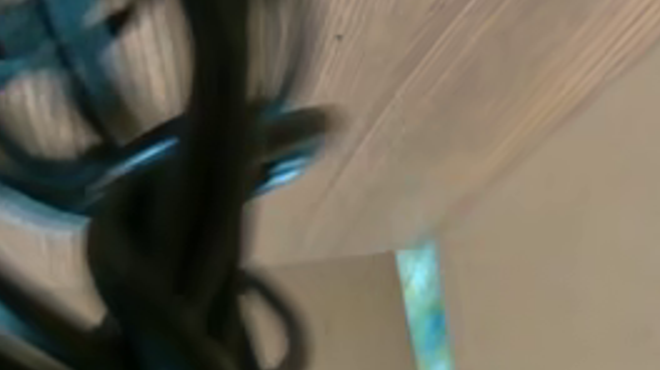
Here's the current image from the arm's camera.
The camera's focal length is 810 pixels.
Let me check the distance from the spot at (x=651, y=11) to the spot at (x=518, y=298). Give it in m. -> Around 0.365 m, point to point.
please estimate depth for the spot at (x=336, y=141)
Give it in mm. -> About 629 mm.
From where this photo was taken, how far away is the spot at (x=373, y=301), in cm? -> 103.1 cm from the camera.
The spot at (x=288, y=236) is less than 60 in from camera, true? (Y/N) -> Y
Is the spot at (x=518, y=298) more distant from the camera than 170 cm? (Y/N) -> N
